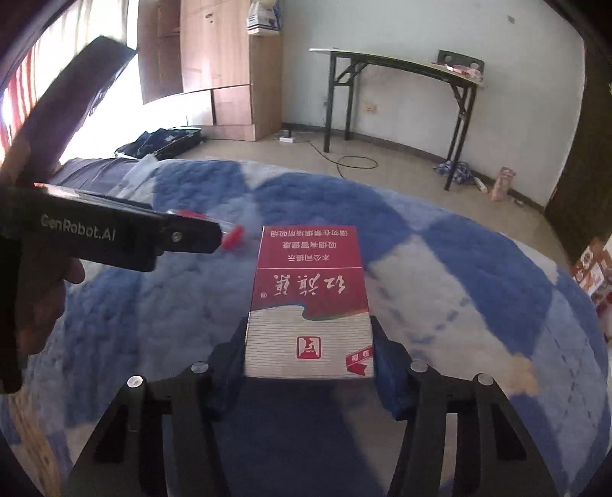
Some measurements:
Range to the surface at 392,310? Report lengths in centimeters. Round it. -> I'd estimate 14cm.
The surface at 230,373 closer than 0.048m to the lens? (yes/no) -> no
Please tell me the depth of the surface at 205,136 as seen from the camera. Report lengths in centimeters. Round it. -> Maybe 166cm.
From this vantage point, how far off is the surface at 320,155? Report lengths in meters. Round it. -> The depth is 1.45m.
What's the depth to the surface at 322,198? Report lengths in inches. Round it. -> Approximately 8in.
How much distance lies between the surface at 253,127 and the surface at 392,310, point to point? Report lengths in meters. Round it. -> Just about 1.75m.
